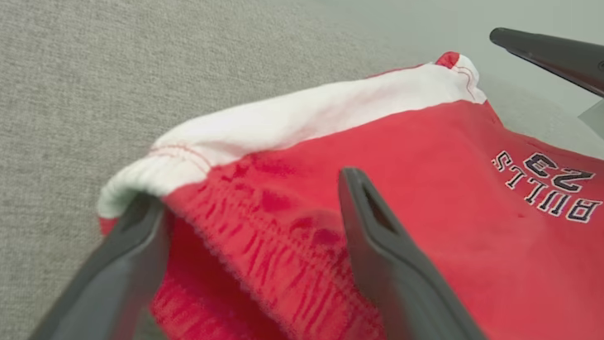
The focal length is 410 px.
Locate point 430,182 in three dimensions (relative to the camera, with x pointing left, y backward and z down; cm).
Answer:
(-5.9, -19.4, 0.5)

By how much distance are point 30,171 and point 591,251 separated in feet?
0.819

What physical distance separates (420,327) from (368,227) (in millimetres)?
22

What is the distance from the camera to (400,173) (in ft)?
0.617

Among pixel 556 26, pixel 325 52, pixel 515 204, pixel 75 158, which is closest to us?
pixel 75 158

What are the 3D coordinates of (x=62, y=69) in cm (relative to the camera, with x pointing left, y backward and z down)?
(9.0, -14.1, -3.8)

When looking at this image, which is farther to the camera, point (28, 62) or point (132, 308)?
point (28, 62)

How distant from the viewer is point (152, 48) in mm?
175

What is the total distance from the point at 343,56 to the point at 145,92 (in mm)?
159

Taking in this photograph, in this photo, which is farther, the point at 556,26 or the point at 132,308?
the point at 556,26

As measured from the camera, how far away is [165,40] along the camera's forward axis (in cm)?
18.3

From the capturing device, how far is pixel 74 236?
11.0 cm

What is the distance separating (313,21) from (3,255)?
0.258 meters

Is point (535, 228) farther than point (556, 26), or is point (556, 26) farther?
point (556, 26)

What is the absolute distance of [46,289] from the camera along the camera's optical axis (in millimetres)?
99

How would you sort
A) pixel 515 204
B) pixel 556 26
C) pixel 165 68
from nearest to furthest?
pixel 165 68
pixel 515 204
pixel 556 26

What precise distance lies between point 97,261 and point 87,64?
109 mm

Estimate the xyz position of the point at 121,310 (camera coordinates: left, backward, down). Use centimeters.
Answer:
(3.1, -6.7, 2.4)

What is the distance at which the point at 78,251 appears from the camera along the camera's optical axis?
4.28 inches

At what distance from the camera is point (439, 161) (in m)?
0.206

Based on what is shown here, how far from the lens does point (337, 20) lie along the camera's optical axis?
0.331 meters

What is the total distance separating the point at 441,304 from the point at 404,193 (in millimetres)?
113

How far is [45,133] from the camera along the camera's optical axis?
122mm
